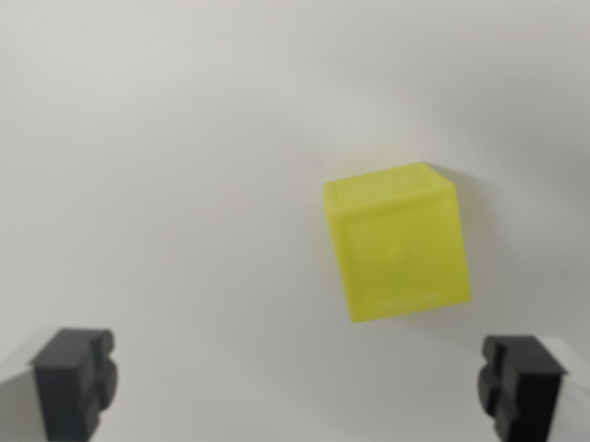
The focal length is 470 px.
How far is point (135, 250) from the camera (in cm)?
25.7
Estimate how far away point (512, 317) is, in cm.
26.3
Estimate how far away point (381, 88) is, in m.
0.23
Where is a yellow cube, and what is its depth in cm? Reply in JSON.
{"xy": [394, 221], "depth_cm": 20.2}
